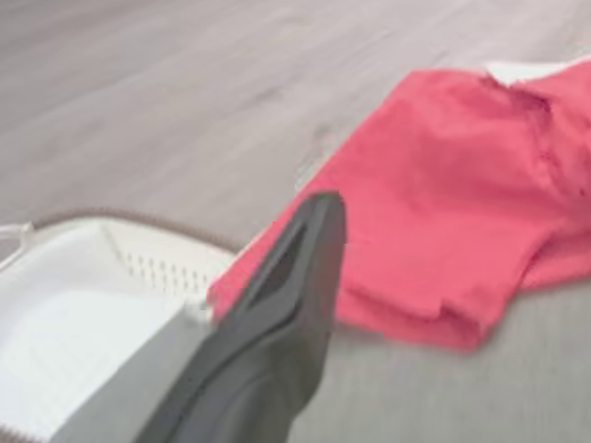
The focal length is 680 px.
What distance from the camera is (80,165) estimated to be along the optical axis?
114.3 centimetres

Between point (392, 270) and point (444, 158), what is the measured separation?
0.07 meters

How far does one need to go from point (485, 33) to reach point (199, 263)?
1.03 meters

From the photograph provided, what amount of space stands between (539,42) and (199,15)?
0.78 metres

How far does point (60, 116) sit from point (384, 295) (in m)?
1.10

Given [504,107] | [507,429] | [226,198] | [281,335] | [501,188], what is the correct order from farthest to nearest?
[226,198] → [504,107] → [501,188] → [507,429] → [281,335]

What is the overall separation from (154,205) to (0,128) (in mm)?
374

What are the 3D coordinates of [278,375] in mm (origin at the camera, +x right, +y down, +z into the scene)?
(-1, 18, 83)

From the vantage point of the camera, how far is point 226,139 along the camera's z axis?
117.4 centimetres

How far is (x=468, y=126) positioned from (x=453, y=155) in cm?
1.8

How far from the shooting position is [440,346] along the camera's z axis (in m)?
0.28

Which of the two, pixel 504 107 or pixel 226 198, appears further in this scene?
pixel 226 198

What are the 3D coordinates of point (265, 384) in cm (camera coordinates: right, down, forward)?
(-0.3, 1.8, 8.0)

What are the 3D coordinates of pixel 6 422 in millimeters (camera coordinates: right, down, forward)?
(-234, 166, 656)

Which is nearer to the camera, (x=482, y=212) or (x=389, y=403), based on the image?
(x=389, y=403)

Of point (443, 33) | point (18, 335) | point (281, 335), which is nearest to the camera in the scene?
point (281, 335)

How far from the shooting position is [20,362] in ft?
2.33

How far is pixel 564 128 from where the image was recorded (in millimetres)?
309

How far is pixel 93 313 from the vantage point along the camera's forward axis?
2.447ft

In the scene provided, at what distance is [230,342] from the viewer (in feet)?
0.27

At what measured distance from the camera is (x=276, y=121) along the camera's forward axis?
1209 mm

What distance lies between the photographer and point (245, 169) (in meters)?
1.10
